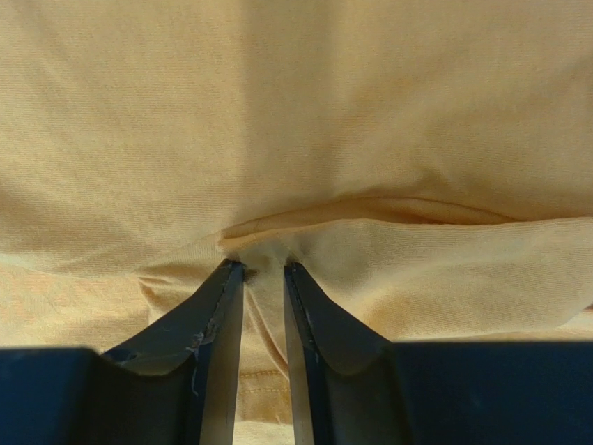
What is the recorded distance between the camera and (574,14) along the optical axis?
0.112 m

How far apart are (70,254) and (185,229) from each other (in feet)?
0.132

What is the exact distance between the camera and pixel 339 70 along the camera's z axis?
117mm

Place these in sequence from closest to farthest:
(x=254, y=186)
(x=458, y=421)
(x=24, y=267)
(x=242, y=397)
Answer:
(x=458, y=421), (x=254, y=186), (x=24, y=267), (x=242, y=397)

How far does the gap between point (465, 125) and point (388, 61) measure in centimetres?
2.8

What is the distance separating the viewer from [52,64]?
113 mm

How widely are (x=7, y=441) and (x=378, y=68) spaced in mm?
111

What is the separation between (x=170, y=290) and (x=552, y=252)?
0.409ft

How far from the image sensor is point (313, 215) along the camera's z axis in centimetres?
13.7

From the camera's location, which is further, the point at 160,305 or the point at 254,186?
the point at 160,305

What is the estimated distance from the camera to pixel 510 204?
13.8cm

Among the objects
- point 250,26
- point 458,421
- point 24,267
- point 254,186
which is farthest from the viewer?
point 24,267

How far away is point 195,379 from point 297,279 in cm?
6.2

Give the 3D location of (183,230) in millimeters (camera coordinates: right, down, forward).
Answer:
(-36, 3, 142)

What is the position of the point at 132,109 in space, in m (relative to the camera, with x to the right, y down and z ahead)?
(-0.046, -0.032, 0.122)

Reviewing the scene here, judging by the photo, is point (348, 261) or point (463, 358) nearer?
point (463, 358)

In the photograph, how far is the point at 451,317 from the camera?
15.9 centimetres

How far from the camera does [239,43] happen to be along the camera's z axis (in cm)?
11.3

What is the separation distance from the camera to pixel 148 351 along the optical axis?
74mm

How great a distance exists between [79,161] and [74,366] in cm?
11.2

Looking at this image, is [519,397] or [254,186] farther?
[254,186]

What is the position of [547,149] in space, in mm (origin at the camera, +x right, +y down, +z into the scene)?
(69, -20, 129)

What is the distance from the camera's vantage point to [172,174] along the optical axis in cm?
13.3
